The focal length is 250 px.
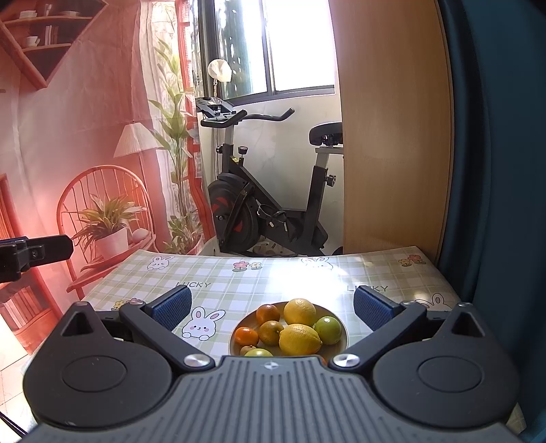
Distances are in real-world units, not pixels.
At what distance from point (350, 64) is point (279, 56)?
1076 millimetres

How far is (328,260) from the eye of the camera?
64.2 cm

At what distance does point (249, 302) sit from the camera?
0.517 metres

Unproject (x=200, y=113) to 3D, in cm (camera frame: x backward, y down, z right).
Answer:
(-129.0, -62.2, -39.3)

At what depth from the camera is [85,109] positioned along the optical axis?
2.083 ft

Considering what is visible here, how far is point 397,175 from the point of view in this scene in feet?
1.989

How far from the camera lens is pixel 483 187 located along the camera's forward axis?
15.59 inches

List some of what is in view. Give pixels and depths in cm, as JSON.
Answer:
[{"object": "checked tablecloth", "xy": [273, 276], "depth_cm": 60.0}]

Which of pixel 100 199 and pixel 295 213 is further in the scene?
pixel 295 213

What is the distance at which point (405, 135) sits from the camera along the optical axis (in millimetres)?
552

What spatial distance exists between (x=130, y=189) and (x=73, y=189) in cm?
24.1

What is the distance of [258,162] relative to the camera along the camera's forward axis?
63.54 inches

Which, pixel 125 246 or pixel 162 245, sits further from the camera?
pixel 162 245

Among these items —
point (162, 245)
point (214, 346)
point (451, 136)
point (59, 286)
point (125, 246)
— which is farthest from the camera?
point (162, 245)

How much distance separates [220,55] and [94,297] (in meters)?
1.829

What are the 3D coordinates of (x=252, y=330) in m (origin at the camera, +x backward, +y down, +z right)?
(-0.399, 0.176, -0.031)

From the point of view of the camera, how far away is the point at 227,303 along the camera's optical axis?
51.7 cm
